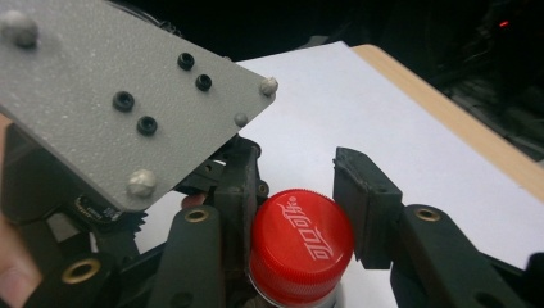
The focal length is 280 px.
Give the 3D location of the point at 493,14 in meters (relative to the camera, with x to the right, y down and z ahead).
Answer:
(1.225, -0.767, 1.530)

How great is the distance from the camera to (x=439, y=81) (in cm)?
145.4

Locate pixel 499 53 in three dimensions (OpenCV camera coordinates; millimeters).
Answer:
(1293, -568, 1568)

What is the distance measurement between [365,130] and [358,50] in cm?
26.1

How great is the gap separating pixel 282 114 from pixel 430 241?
353 millimetres

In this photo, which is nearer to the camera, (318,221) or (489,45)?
(318,221)

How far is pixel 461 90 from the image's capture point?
5.368 ft

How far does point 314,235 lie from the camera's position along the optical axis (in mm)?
101

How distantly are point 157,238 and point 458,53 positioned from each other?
193.7 centimetres

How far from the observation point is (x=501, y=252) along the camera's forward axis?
302 millimetres

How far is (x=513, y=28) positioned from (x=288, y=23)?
1.233 metres

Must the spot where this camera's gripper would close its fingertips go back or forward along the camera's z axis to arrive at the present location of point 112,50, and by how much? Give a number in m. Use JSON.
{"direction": "back", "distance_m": 0.053}

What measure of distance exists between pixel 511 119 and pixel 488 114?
120 mm

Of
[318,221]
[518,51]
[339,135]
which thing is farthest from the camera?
[518,51]

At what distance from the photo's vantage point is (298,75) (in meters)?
0.485

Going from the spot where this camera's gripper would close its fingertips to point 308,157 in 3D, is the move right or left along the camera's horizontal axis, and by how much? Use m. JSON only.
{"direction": "right", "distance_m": 0.040}

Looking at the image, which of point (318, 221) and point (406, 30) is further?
point (406, 30)

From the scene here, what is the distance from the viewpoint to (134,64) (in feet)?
0.207

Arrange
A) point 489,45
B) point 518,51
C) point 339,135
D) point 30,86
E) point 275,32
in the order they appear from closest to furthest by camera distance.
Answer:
point 30,86 < point 339,135 < point 275,32 < point 518,51 < point 489,45

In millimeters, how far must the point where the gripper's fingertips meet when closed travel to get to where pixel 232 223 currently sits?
35

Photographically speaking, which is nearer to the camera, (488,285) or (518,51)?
(488,285)

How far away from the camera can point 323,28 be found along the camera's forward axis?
1.476 meters

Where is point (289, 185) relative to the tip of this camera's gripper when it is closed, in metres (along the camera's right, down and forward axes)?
(0.013, 0.032, 0.224)

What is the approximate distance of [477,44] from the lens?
1.621m

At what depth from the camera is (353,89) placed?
0.475 metres

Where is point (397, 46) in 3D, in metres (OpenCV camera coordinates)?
(0.657, -0.558, 1.451)

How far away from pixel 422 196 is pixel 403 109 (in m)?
0.168
